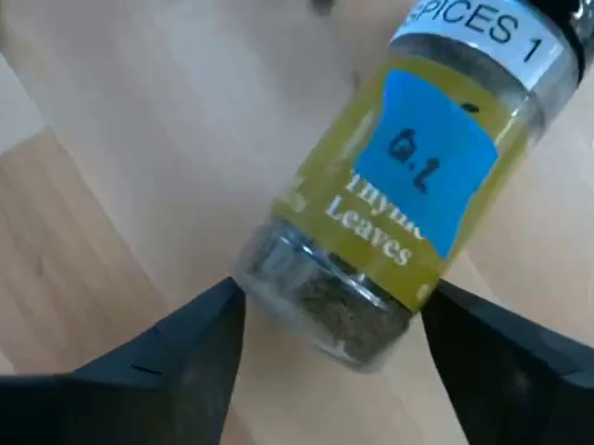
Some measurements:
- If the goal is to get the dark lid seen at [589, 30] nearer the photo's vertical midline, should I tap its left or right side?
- Right
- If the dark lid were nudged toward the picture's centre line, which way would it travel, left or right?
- Left
